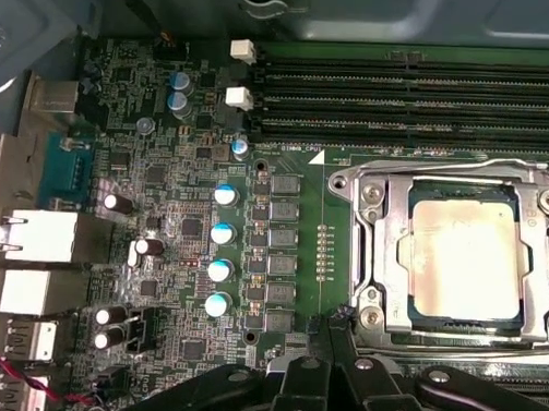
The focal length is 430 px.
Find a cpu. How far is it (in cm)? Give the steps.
Pixel: (466, 255)
Edge pixels: (458, 198), (458, 319)
Apparent size = 319 − 198 = 121 px
Actual size ≈ 4.5 cm
Distance from the camera = focal length × actual size / apparent size = 430 × 4.5 / 121 = 16.0 cm
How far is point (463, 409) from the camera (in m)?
0.10
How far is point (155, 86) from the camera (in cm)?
18.7
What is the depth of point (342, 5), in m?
0.17
